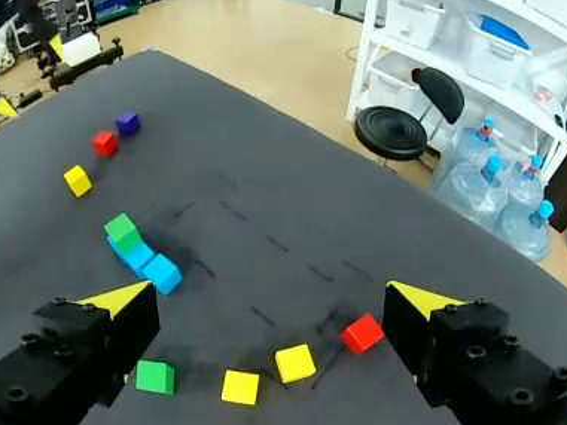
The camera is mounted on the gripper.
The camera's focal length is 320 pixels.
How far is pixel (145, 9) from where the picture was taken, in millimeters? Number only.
2971
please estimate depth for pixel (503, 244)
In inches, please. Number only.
15.7
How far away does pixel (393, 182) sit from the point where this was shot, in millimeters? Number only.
464
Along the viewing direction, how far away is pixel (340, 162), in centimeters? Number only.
48.3
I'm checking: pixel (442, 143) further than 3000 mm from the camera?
no
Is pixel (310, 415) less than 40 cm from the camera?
yes
